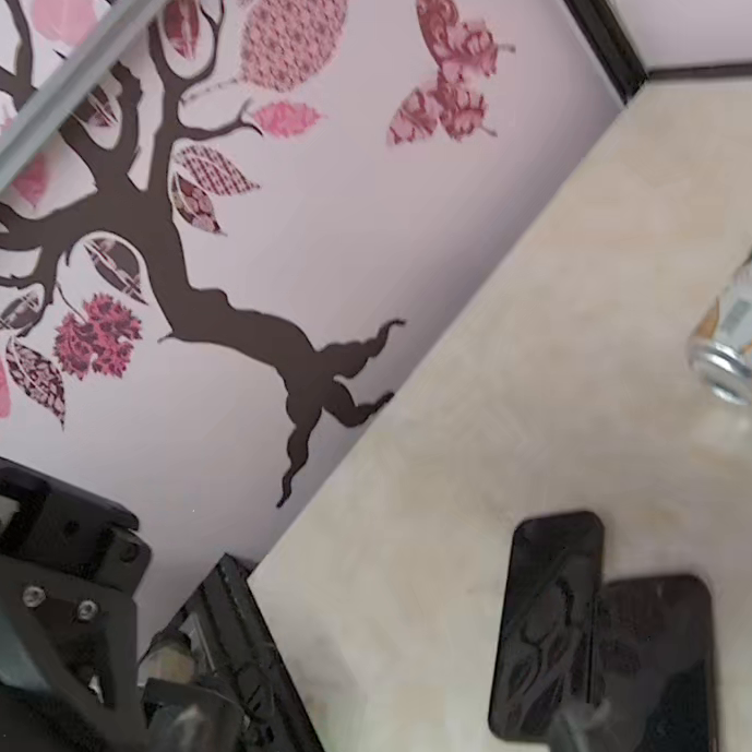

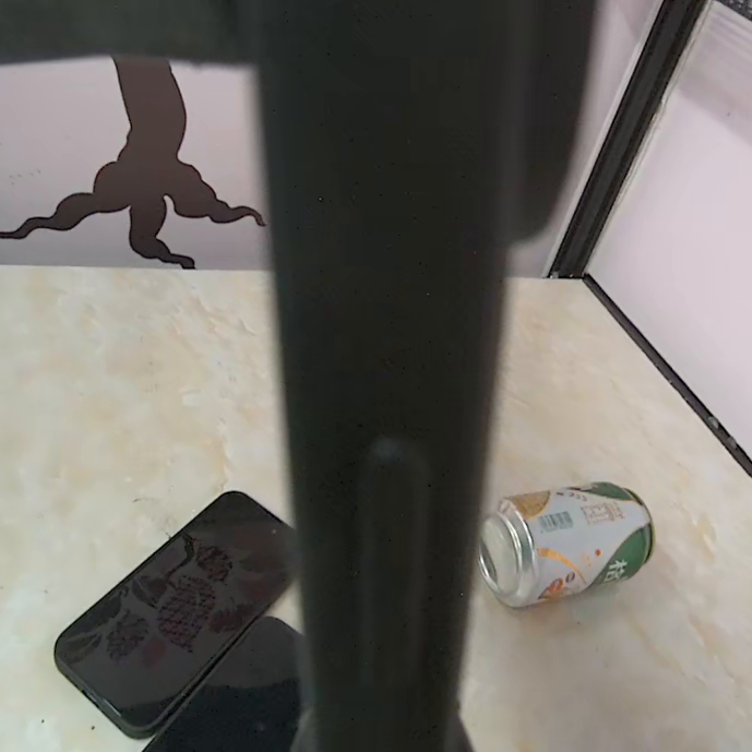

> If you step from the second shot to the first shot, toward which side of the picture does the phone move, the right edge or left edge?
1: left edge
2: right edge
2
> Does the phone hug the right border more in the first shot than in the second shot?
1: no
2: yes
2
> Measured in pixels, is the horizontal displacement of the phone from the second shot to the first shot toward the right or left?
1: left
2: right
2
